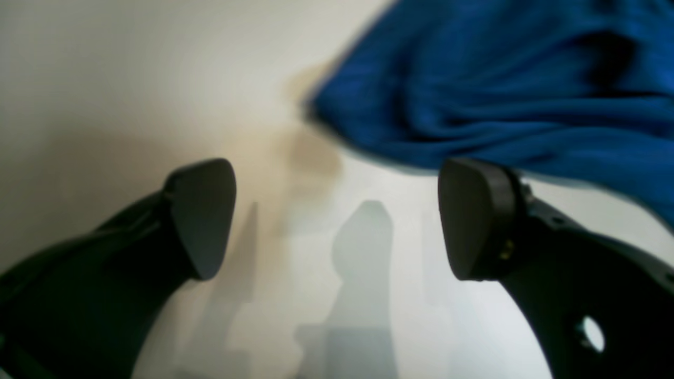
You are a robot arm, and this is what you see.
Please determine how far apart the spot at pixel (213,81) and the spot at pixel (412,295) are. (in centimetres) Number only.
14.3
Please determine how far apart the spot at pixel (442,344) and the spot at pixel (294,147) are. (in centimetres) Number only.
11.9
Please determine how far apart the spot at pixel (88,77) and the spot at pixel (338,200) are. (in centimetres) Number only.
13.3
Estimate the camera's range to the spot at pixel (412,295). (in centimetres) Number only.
13.8
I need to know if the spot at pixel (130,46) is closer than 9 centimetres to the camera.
No.
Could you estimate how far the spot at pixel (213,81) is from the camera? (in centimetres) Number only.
14.0
